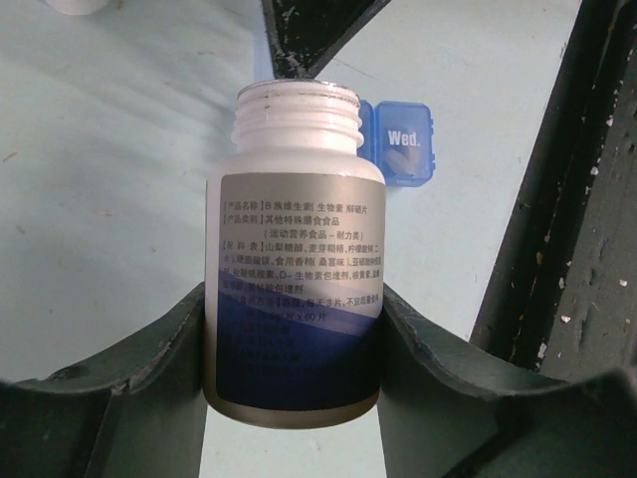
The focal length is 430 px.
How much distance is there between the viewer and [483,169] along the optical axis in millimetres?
232

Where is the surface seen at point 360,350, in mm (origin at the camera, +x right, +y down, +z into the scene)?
(10, 27, 106)

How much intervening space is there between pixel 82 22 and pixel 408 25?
178mm

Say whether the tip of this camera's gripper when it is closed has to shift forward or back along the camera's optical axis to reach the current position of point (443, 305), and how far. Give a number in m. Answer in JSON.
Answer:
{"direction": "forward", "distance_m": 0.065}

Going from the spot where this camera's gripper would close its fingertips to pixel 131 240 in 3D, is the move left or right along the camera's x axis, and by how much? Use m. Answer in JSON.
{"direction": "left", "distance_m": 0.082}

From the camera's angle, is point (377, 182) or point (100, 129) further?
point (100, 129)

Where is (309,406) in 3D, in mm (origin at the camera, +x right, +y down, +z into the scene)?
(-2, 39, 100)

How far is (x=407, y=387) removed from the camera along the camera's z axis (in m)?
0.100

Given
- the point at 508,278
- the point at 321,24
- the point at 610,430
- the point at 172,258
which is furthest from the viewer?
the point at 508,278

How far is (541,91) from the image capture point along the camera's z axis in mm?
247

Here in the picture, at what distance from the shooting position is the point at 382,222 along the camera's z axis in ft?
0.376

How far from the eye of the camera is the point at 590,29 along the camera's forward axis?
267 mm

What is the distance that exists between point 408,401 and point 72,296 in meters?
0.163

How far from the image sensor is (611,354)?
0.219m

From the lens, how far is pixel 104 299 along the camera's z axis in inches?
7.61

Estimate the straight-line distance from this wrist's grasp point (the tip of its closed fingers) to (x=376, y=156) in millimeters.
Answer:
86

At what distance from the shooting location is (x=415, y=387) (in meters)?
0.093

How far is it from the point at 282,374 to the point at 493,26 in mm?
244

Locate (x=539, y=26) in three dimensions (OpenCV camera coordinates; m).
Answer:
(0.131, -0.125, 0.256)

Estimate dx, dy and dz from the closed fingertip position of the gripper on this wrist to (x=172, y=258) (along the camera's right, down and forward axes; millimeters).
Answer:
(-62, -10, 52)

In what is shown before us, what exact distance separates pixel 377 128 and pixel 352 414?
14.0 cm

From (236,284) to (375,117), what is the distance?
0.443 feet

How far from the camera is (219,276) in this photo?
0.347ft

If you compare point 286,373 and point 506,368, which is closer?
point 506,368

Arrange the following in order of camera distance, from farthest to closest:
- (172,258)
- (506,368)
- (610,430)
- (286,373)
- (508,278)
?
(508,278) > (172,258) > (286,373) > (506,368) > (610,430)

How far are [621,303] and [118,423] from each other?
246 millimetres
